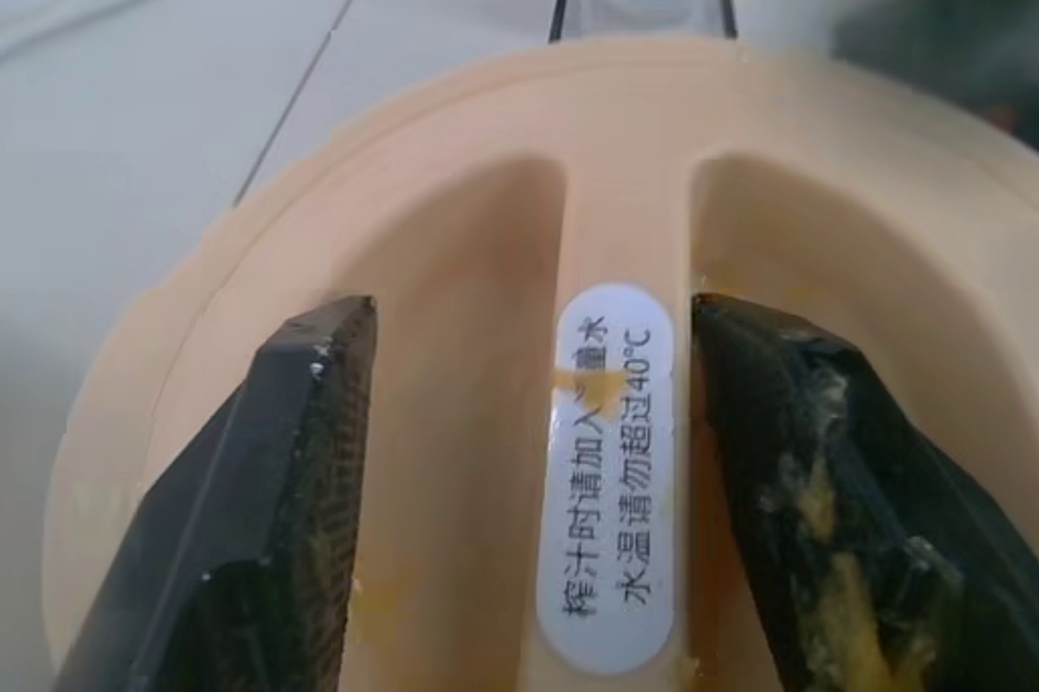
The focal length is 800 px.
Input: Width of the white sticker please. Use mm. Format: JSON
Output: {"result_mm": 13}
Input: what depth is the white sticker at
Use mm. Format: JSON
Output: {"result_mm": 84}
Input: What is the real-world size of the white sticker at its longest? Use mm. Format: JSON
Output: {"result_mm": 44}
